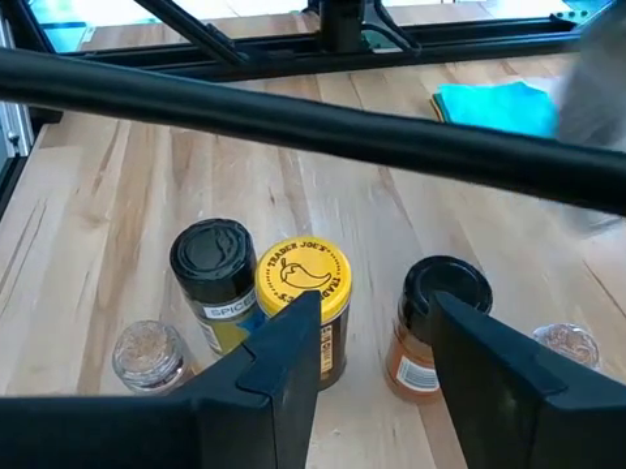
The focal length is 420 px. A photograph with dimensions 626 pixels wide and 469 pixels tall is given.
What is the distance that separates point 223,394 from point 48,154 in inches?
19.14

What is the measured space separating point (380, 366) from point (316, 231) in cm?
13.3

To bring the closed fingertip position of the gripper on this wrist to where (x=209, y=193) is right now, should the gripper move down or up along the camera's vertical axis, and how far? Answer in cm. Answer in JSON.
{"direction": "up", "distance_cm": 5.8}

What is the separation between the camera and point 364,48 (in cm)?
54.4

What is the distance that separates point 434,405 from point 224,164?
29.8cm

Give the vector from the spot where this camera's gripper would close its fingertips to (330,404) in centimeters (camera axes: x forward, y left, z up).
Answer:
(16.8, 0.5, -9.3)

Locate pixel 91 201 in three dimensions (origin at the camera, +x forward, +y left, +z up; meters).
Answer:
(0.407, 0.207, 0.031)

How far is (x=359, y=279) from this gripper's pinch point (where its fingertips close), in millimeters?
232

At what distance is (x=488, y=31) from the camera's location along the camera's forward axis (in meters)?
0.592

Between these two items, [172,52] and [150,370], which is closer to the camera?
[150,370]

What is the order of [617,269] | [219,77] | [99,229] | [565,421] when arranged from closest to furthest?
[565,421], [617,269], [99,229], [219,77]

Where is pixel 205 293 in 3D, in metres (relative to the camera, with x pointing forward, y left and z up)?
(0.224, 0.056, -0.031)

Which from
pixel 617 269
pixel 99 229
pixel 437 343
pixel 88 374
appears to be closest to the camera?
pixel 437 343

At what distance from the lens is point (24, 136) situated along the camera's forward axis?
0.459 metres

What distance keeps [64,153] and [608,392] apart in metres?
0.511

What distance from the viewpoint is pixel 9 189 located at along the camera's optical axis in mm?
420

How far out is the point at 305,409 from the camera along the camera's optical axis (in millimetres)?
82

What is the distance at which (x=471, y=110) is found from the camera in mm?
461

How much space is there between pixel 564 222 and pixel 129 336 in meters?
0.364

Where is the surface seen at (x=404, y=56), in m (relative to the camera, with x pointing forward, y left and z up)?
(0.550, -0.122, 0.234)

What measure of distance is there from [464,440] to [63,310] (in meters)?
0.332

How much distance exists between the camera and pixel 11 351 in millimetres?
310

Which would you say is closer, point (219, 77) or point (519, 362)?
point (519, 362)

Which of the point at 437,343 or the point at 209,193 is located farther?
the point at 209,193

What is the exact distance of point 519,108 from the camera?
1.508ft

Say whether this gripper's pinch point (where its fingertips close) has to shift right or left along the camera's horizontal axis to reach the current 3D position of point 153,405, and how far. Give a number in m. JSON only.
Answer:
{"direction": "left", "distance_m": 0.030}

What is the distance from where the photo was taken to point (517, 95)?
1.563 ft
